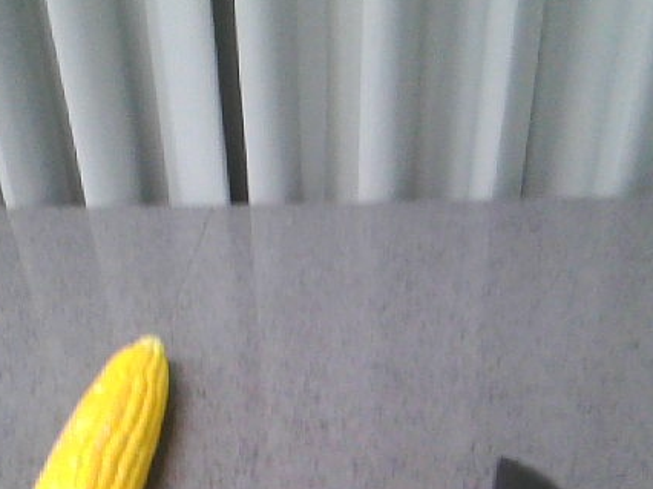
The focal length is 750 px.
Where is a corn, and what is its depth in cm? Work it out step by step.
Pixel: (94, 475)
Edge pixels: (64, 426), (149, 466)
Apparent size = sqrt((149 - 64)^2 + (466 - 426)^2) = 94 px
Real size ≈ 5.0 cm
Depth = focal length * real size / apparent size = 750 * 5.0 / 94 = 39.9 cm
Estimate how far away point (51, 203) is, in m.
0.815
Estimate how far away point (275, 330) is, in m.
0.560
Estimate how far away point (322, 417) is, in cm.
46.9
